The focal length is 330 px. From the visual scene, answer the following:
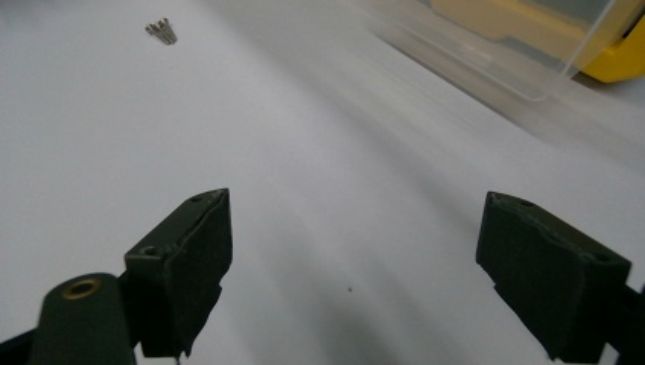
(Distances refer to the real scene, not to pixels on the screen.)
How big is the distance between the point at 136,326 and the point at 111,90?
0.684 ft

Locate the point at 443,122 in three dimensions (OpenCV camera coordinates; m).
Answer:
(0.066, -0.032, 0.178)

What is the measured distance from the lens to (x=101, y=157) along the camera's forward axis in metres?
0.19

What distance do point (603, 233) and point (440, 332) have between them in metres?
0.08

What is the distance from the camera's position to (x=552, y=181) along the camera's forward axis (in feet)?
0.50

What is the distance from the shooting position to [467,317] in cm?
12.6

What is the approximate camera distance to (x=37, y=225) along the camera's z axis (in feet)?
0.55

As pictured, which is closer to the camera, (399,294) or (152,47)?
(399,294)

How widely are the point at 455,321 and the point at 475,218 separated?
0.05 metres

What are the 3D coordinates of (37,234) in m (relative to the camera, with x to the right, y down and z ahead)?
(-0.143, 0.026, 0.164)

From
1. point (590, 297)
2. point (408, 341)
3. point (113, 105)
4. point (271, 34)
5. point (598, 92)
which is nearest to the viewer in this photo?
point (590, 297)

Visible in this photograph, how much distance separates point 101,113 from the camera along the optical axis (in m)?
0.21

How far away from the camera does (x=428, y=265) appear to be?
13.8cm

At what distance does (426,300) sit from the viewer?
13.1 cm

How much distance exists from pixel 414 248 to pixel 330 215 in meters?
0.04

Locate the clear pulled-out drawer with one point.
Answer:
(495,53)

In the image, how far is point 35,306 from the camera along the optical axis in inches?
5.69

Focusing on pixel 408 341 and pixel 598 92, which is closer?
pixel 408 341
